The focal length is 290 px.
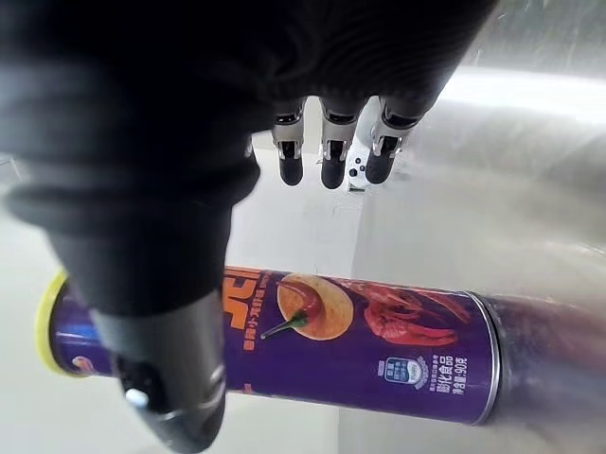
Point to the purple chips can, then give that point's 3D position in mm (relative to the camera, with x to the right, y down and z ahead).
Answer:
(360, 325), at (32, 44, 141)

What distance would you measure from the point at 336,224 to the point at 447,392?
597 mm

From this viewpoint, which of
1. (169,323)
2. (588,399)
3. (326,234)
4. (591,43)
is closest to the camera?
(169,323)

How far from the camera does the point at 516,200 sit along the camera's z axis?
0.211 metres

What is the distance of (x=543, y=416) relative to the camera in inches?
5.39

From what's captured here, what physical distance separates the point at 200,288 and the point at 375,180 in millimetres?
145

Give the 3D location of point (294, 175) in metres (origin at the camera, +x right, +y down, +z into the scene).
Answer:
(0.000, -0.041, 0.187)

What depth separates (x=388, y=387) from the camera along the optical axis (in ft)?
0.448

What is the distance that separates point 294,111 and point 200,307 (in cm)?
9.9

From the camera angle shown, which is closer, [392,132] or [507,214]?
[392,132]

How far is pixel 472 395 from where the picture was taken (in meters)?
0.139

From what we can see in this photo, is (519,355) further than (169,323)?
Yes

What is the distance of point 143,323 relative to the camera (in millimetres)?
65

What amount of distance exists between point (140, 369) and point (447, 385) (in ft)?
0.447

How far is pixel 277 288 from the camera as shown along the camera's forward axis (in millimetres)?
153

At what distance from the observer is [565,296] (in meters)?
0.155

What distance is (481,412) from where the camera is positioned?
0.464 ft

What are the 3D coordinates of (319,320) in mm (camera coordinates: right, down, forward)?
(12, 41, 143)
